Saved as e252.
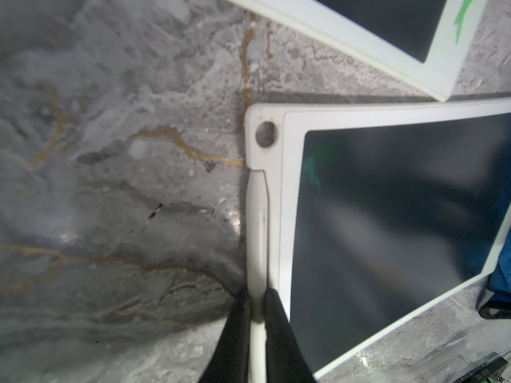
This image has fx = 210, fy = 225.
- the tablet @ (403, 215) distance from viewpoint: 10.9 cm
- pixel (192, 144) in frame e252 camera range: 6.2 cm
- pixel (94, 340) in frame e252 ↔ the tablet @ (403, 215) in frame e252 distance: 13.8 cm
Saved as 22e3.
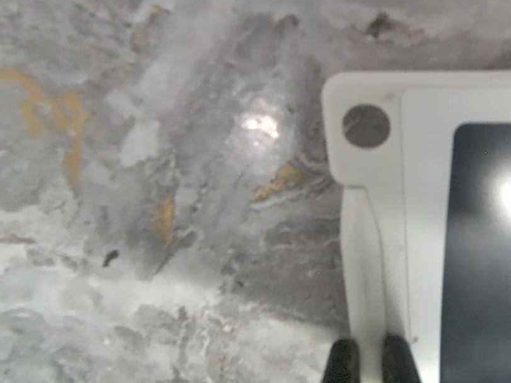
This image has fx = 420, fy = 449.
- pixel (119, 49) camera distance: 7.2 cm
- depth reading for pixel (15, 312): 11.5 cm
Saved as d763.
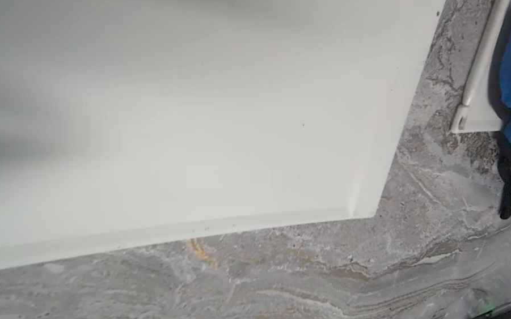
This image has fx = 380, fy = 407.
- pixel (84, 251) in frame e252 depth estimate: 6.2 cm
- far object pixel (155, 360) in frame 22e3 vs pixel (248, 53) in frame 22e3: pixel (155, 360) in frame 22e3
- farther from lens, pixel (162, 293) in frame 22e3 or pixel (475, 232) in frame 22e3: pixel (162, 293) in frame 22e3
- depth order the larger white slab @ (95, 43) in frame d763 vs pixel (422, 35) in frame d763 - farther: pixel (422, 35) in frame d763
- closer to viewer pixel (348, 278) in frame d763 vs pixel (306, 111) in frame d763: pixel (306, 111) in frame d763
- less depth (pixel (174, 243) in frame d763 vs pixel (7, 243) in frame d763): pixel (7, 243) in frame d763
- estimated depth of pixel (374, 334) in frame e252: 14.7 cm
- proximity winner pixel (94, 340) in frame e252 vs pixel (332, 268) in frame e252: pixel (94, 340) in frame e252
